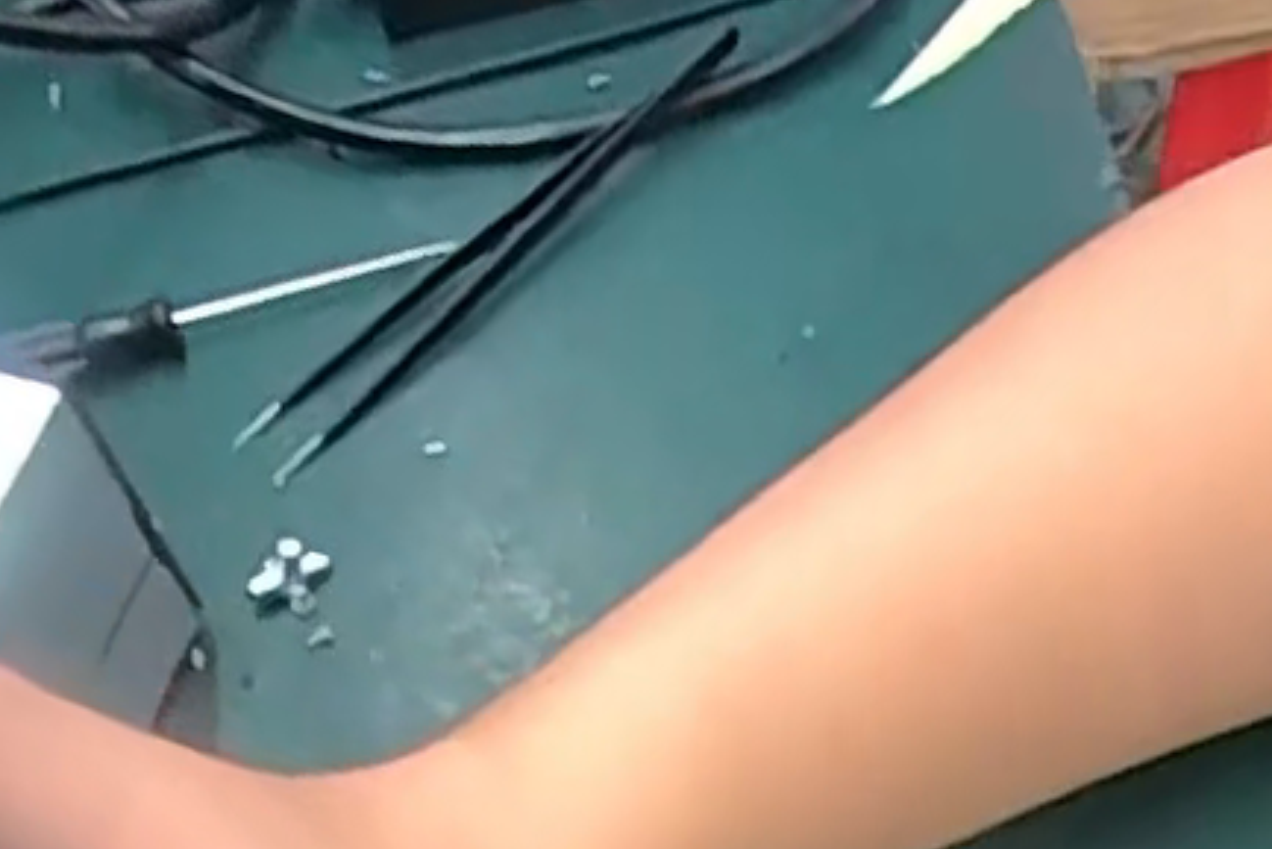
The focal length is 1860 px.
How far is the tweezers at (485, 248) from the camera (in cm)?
38.3
